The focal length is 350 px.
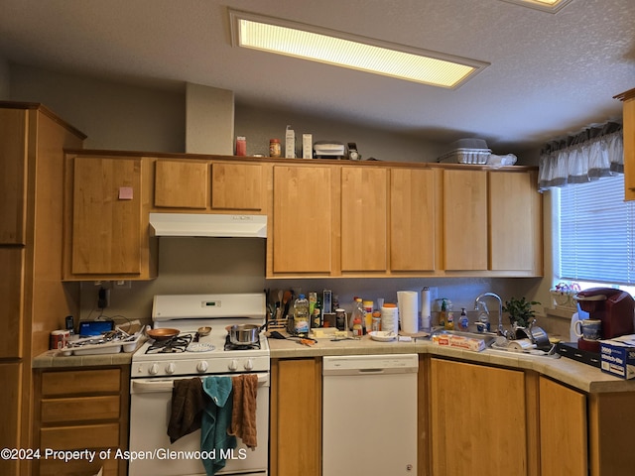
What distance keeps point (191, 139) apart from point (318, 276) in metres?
1.35

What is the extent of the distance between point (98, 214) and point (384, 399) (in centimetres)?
224

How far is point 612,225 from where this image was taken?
2.36 meters

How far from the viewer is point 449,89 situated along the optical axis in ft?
7.16

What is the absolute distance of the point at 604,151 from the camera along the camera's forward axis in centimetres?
228

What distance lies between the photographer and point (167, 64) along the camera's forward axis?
2.33m

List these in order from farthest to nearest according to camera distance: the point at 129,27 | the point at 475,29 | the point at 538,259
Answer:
the point at 538,259, the point at 129,27, the point at 475,29

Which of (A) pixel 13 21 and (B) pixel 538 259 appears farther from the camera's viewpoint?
(B) pixel 538 259

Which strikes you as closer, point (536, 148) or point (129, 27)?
point (129, 27)

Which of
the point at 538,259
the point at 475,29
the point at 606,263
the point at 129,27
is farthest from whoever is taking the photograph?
the point at 538,259

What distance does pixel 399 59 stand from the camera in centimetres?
196

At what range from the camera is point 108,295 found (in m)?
2.65

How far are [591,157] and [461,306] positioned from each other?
1483 mm

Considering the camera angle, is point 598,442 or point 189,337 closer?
point 598,442

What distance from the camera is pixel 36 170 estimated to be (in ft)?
6.72

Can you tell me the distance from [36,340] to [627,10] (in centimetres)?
324

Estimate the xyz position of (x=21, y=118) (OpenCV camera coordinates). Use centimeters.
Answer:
(-168, -68, 202)

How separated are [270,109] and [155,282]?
1635 mm

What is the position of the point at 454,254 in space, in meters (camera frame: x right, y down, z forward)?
(1.06, 0.13, 2.74)

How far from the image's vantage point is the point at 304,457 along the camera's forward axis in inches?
87.9

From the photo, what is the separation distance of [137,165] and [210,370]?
57.1 inches

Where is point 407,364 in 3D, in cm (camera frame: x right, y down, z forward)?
(59, 83, 231)

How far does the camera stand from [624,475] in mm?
1706
